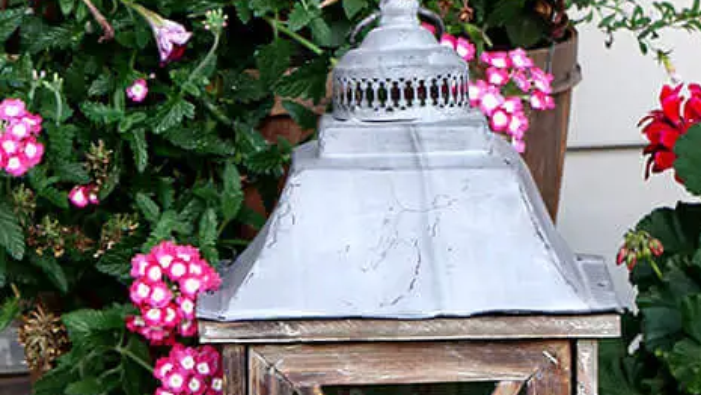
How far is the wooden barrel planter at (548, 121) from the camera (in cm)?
243.5
